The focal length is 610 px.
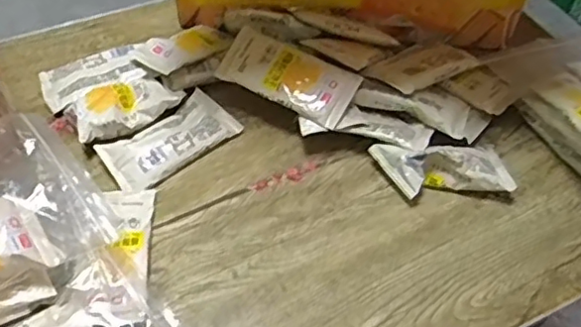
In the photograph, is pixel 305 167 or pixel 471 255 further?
pixel 305 167

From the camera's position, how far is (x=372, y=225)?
565 millimetres

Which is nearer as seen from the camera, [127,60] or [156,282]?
[156,282]

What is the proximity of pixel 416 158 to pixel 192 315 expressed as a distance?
0.25 metres

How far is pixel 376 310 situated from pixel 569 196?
0.23 meters

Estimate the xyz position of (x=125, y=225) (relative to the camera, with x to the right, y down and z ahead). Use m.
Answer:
(-0.147, 0.055, 0.542)

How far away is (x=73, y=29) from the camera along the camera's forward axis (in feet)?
2.44

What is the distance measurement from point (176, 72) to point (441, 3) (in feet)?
1.00

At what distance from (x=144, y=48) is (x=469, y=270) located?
414 mm

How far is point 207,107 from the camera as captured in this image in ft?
2.08

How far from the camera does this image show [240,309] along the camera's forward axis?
508 millimetres

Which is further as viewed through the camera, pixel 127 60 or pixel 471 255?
pixel 127 60

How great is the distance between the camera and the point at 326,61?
62.9 cm

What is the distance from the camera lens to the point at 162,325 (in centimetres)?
48.0

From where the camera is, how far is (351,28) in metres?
0.66

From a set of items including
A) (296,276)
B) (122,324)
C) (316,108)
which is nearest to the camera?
(122,324)

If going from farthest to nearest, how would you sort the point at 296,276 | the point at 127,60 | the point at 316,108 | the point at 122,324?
the point at 127,60 > the point at 316,108 > the point at 296,276 > the point at 122,324

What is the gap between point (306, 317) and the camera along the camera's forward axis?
50.9cm

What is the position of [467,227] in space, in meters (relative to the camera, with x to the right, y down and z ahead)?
(0.165, 0.060, 0.567)

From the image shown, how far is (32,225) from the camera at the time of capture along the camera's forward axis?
1.529 ft

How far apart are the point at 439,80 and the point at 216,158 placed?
24.9 cm

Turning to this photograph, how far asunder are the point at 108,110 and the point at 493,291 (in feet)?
1.32

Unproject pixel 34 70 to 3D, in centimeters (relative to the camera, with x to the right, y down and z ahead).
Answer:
(-28.8, -10.4, 68.6)
